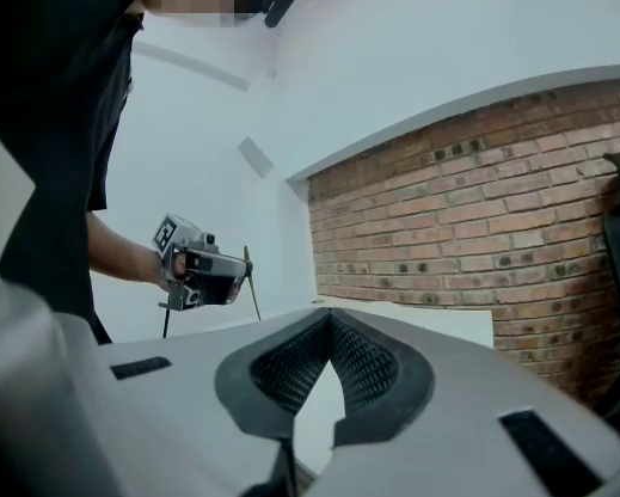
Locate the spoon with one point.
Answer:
[250,284]

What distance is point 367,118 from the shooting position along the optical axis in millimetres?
573

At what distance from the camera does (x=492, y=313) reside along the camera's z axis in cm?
41.7

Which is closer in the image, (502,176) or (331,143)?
(502,176)

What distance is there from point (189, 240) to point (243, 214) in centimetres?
69.1

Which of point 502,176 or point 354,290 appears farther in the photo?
point 354,290

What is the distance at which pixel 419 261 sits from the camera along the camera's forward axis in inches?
24.16

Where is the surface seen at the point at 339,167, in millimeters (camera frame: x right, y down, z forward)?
(152, -426, 881)

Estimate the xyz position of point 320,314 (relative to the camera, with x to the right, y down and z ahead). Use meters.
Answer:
(0.006, 0.040, 0.108)

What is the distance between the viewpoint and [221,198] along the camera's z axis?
2.934 ft

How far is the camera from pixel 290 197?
1034 mm

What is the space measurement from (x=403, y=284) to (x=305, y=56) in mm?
1503

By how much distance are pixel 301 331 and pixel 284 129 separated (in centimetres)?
114.9

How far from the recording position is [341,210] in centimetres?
89.6

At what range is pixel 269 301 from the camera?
94.6 cm

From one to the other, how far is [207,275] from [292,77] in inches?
53.36

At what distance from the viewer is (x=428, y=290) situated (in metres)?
0.594
